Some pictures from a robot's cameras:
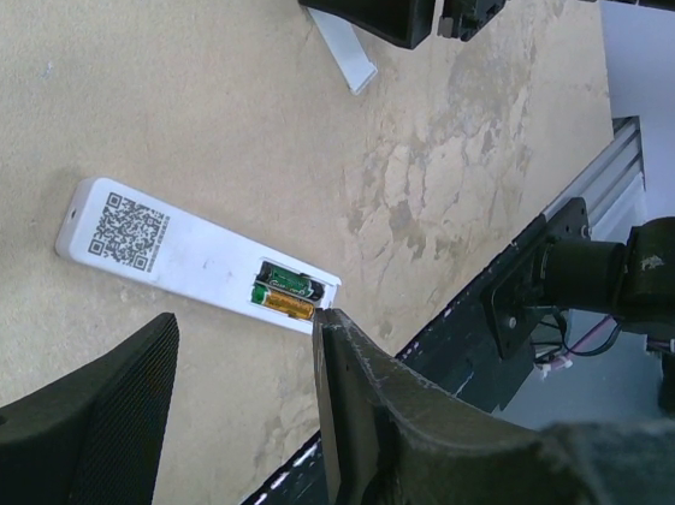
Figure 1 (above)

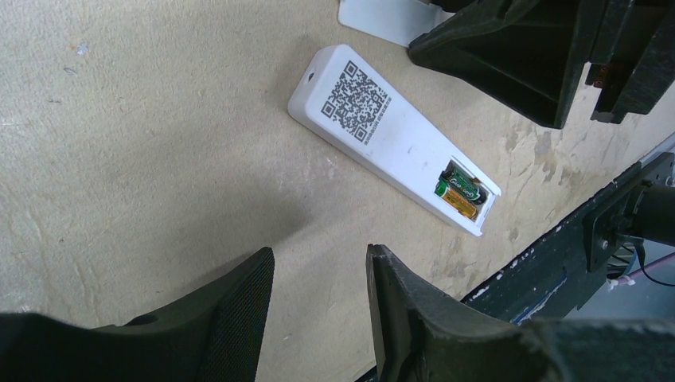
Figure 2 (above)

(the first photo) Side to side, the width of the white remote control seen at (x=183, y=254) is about 1.4 inches.
